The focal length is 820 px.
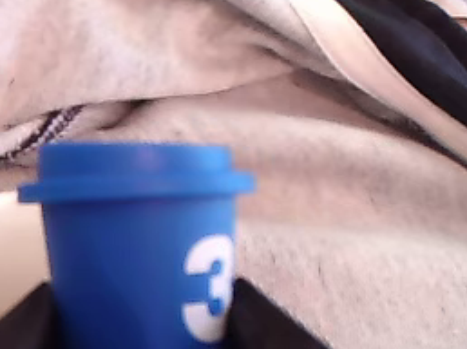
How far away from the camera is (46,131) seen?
0.260m

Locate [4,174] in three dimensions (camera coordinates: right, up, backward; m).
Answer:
(-0.073, 0.000, -0.255)

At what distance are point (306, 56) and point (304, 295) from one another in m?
0.089

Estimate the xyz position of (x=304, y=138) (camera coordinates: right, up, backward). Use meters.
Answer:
(0.025, 0.013, -0.303)

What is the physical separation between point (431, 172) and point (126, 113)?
12.1cm

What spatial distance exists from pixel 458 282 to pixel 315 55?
0.094 meters

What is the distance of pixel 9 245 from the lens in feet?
0.565

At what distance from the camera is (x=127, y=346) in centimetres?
11.0

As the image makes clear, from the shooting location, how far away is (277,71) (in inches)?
12.62

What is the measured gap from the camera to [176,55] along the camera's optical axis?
0.939ft

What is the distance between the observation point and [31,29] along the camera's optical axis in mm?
259

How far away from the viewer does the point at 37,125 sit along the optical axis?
0.260 metres

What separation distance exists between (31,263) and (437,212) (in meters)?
0.190

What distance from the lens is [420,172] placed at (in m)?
0.324

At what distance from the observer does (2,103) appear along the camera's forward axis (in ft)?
0.827

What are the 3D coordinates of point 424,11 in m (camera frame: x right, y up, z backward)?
(0.076, 0.067, -0.345)

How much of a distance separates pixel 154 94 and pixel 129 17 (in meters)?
0.030
